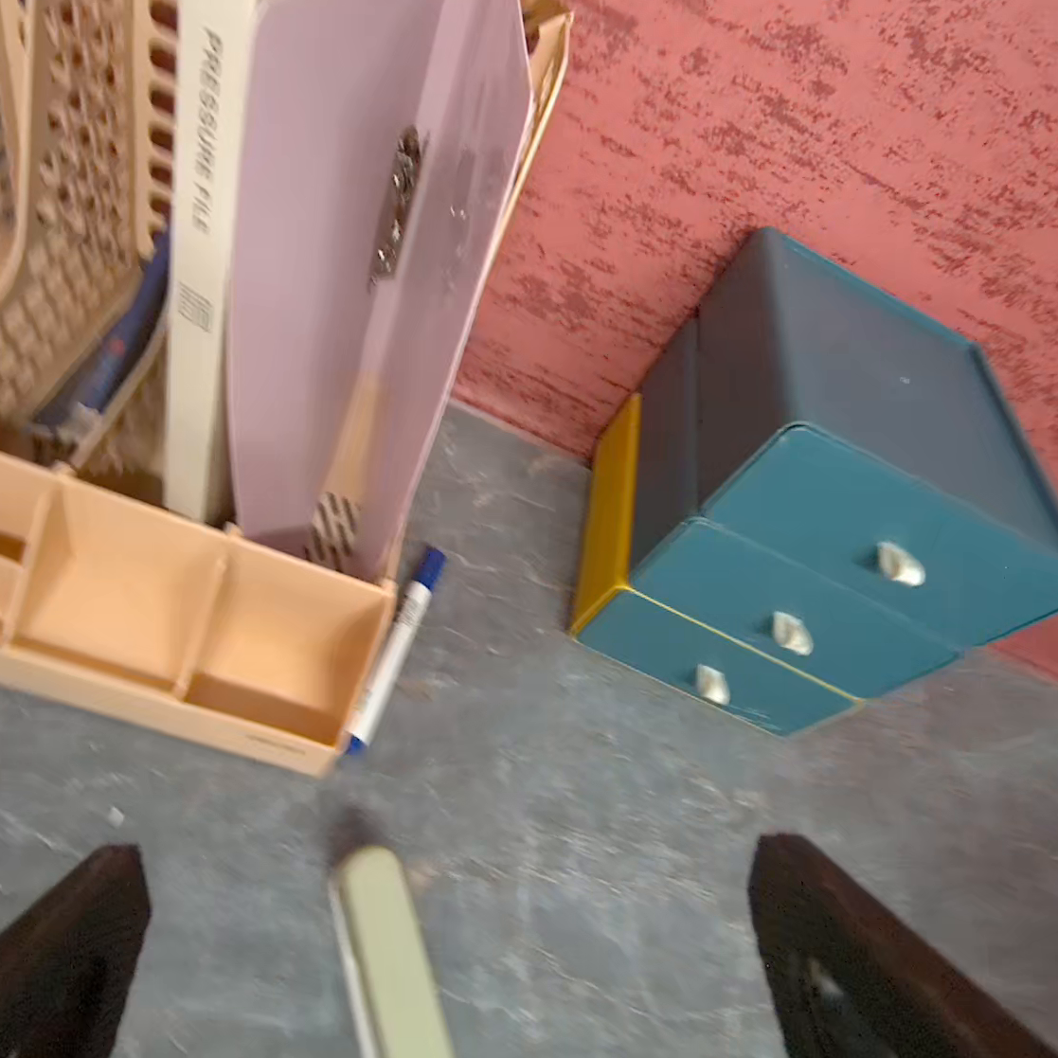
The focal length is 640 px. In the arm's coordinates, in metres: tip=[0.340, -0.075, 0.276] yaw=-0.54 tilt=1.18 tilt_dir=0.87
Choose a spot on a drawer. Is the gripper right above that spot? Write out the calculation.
Drawer: pixel (712, 575)
Going straight down, the gripper lands at: (230, 999)
Offset right in the image ≈ 0.227 m
Offset up in the image ≈ 0.192 m
Image right, in the arm's axes = (cos(yaw), sin(yaw)) = (cos(-0.54), sin(-0.54)) = (0.858, -0.514)
Image up, in the arm's axes = (-sin(yaw), cos(yaw)) = (0.514, 0.858)
Move = offset right * image right + offset up * image up = 0.227 * (0.858, -0.514) + 0.192 * (0.514, 0.858) = (0.293, 0.048) m
Target = tip + move = (0.340, -0.075) + (0.293, 0.048) = (0.633, -0.027) m
Length of the move = sqrt(0.293^2 + 0.048^2) = 0.297 m
Lined up (within 0.02 m)? 0.297 >= 0.02, so no
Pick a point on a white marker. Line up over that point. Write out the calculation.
White marker: pixel (415, 595)
Going straight down, the gripper lands at: (230, 999)
Offset right in the image ≈ 0.075 m
Offset up in the image ≈ 0.206 m
Image right, in the arm's axes = (cos(yaw), sin(yaw)) = (cos(-0.54), sin(-0.54)) = (0.858, -0.514)
Image up, in the arm's axes = (-sin(yaw), cos(yaw)) = (0.514, 0.858)
Move = offset right * image right + offset up * image up = 0.075 * (0.858, -0.514) + 0.206 * (0.514, 0.858) = (0.170, 0.138) m
Target = tip + move = (0.340, -0.075) + (0.170, 0.138) = (0.510, 0.063) m
Length of the move = sqrt(0.170^2 + 0.138^2) = 0.219 m
Lined up already (within 0.02 m)? 0.219 >= 0.02, so no
